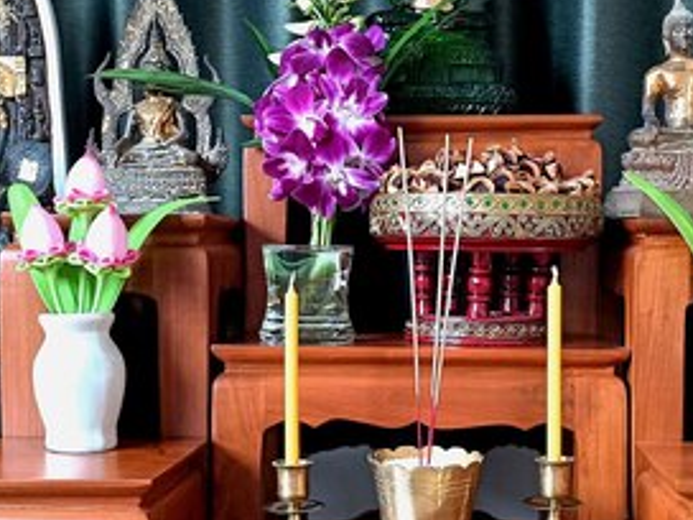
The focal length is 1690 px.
the golden buddha statue seen at column 678, row 128 z-depth:
1.31 m
the bundle of incense sticks seen at column 442, row 299 camera distance:
1.28 m
the spot at column 340, row 128 depth from viewpoint:
1.27 m
the small seated buddha figurine seen at column 151, row 115 depth:
1.36 m
spatial distance the golden buddha statue seen at column 678, row 128 to the bundle of incense sticks seen at column 442, row 299:
0.23 m
the incense stick seen at column 411, row 291 or the spot at column 566, row 47 farther away:
The spot at column 566, row 47
viewer distance to the jade green buddha statue seen at column 459, row 26:
1.38 m
